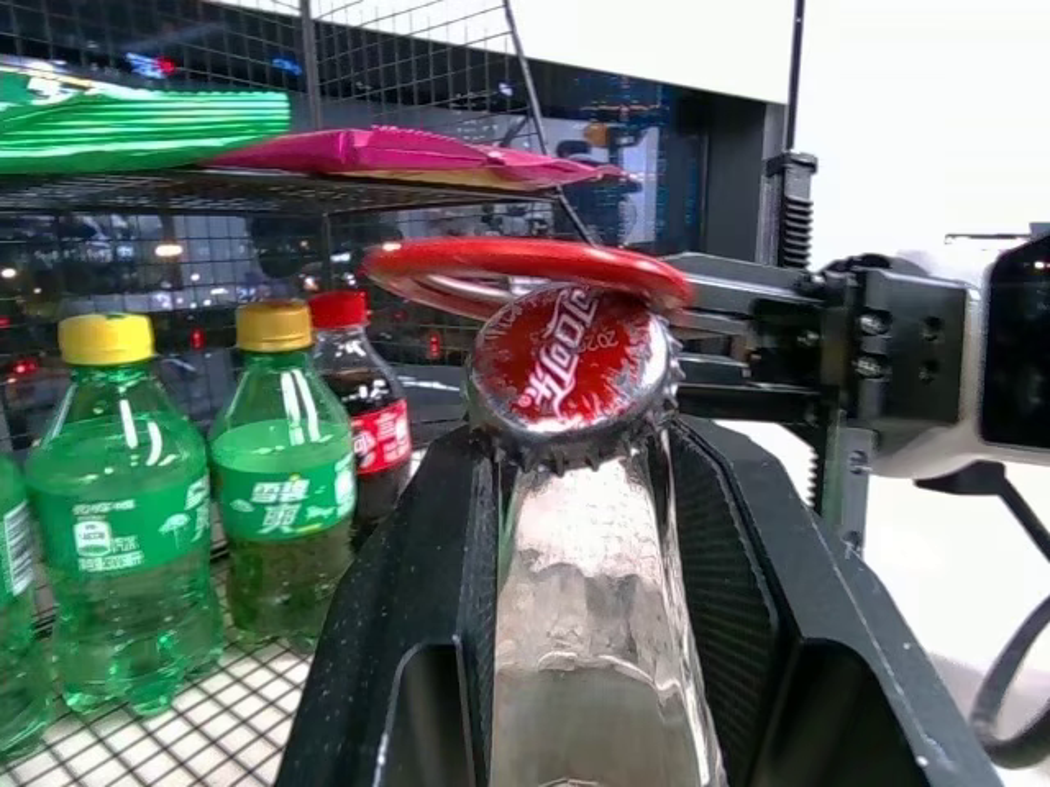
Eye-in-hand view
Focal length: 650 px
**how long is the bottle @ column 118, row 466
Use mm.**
161 mm

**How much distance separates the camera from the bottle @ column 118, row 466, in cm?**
23.9 cm

